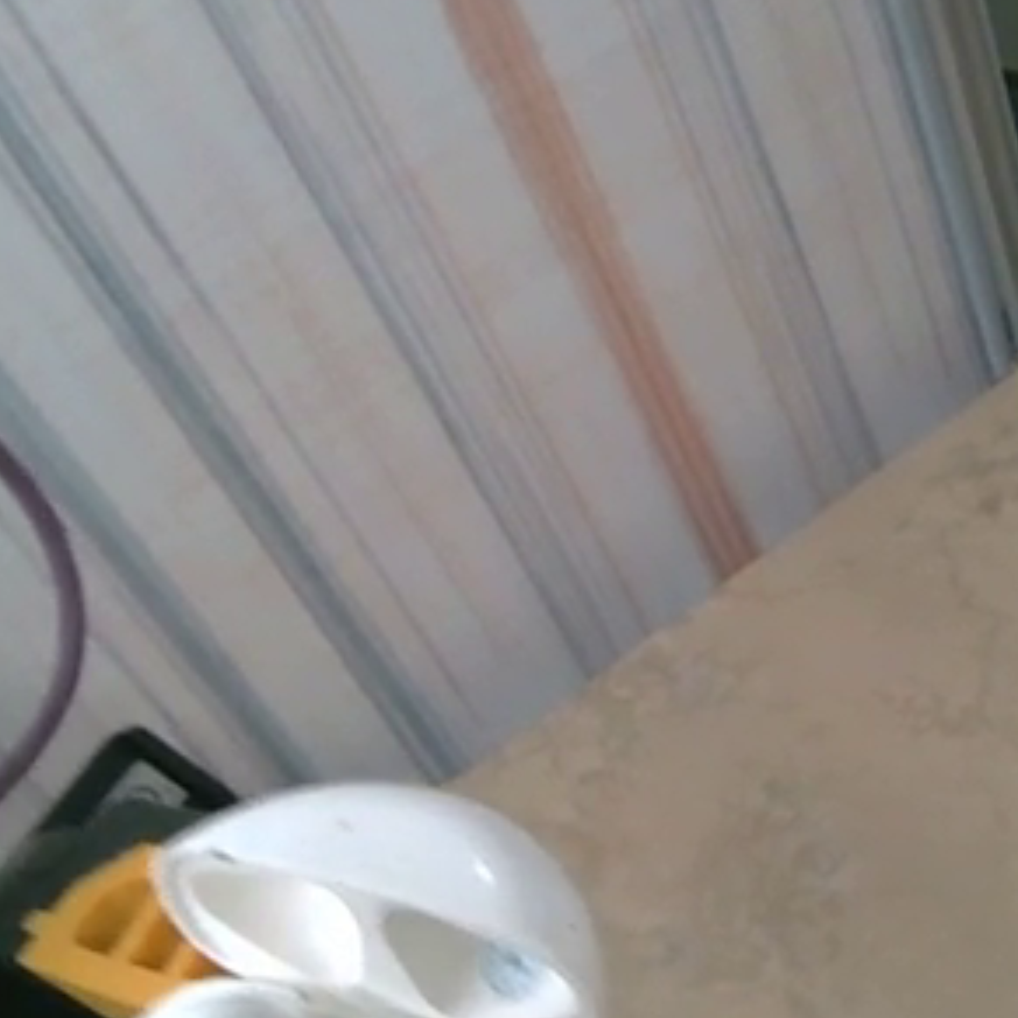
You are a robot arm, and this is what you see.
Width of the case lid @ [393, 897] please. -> 2.2 cm
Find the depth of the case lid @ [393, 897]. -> 12.3 cm
